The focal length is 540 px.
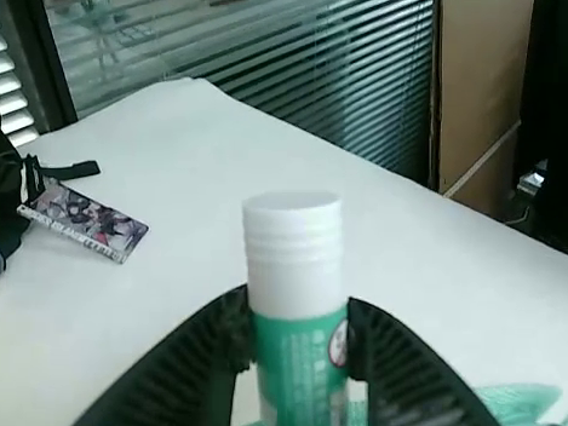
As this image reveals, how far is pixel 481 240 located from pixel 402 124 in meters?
0.751

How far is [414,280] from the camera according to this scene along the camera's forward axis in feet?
1.480

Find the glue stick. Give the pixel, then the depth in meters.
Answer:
(296,255), 0.118 meters

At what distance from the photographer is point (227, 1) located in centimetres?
77.2

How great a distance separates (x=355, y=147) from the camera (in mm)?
1116

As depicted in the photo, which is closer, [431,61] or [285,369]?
[285,369]

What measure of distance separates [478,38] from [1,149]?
931 mm

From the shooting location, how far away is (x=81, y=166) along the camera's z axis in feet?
1.933

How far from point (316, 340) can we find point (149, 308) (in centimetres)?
34.3

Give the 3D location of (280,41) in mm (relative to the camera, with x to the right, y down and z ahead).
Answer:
(-5, -270, 867)

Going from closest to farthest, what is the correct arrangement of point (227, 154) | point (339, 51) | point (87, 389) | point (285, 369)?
point (285, 369) < point (87, 389) < point (227, 154) < point (339, 51)

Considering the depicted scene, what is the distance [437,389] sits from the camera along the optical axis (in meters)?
0.095

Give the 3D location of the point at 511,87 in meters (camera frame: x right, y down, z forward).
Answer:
(0.545, -0.300, 1.283)

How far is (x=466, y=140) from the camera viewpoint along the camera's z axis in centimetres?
119.7

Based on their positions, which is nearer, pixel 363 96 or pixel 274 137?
pixel 274 137

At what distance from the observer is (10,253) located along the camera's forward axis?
490mm

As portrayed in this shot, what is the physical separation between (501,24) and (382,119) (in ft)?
1.066

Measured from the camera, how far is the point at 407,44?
109.0cm
